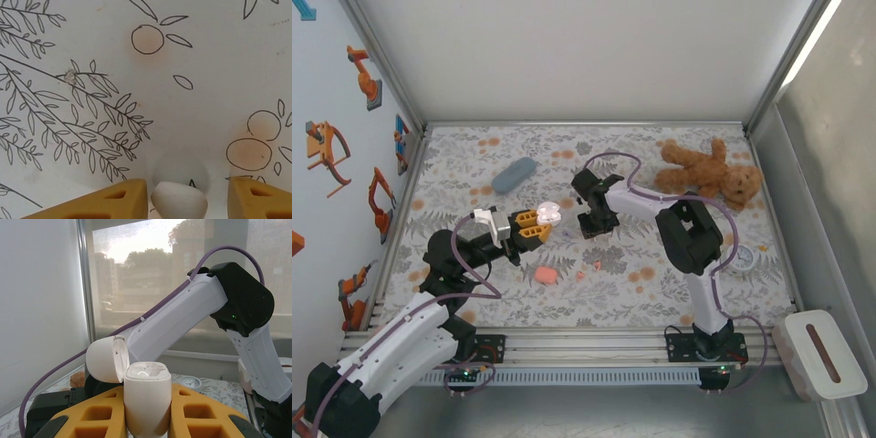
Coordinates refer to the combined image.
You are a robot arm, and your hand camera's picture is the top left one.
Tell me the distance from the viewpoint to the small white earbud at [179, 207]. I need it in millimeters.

89 mm.

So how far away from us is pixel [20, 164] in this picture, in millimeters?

106 mm.

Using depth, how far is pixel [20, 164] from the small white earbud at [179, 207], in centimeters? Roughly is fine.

5 cm.

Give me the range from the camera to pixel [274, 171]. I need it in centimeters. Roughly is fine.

9 cm.

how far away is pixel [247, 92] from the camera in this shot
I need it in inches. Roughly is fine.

3 in.

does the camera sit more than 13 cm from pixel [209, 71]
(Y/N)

N.

